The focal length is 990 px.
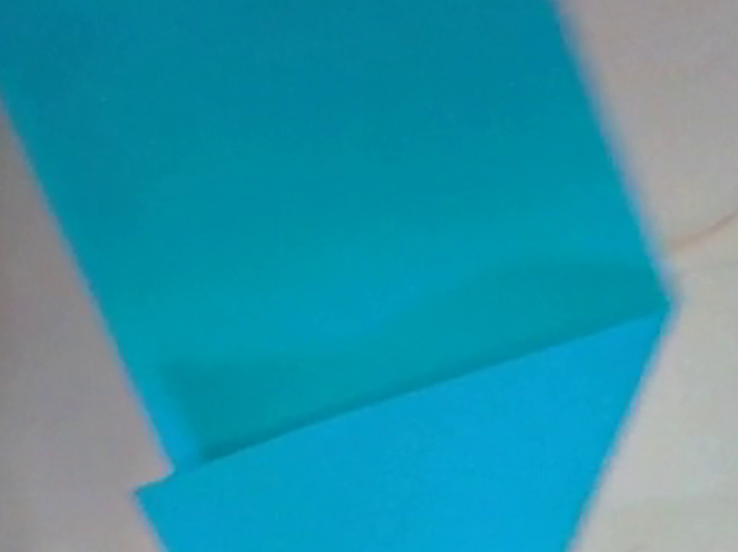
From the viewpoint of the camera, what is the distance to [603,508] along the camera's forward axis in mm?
124

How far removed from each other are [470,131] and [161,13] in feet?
0.192

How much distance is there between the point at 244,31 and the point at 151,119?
2.8 cm

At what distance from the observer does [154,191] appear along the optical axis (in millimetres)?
166

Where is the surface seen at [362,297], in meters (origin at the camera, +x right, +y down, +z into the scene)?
(-0.001, 0.003, 0.141)

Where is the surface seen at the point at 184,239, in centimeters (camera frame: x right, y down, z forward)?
(-3.1, -0.6, 16.4)

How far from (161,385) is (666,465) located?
0.098 m

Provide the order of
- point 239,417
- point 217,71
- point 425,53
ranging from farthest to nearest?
point 239,417
point 217,71
point 425,53

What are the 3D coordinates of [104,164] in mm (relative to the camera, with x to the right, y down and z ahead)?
(-46, -20, 173)

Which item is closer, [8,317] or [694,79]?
[694,79]

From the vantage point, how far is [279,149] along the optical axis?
143 millimetres

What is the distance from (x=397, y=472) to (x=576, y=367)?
0.125ft

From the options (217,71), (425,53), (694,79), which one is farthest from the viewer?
(217,71)

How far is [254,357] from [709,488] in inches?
2.97

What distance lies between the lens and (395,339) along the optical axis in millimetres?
139

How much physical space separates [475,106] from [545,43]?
0.48 inches

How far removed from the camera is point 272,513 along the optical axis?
171 millimetres

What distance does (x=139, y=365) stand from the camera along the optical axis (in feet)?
0.606

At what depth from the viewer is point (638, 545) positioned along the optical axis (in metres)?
0.122

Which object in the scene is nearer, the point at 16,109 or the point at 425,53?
the point at 425,53

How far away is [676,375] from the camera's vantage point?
4.42 inches

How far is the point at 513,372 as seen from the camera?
0.127 metres

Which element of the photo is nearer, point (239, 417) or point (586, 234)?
point (586, 234)
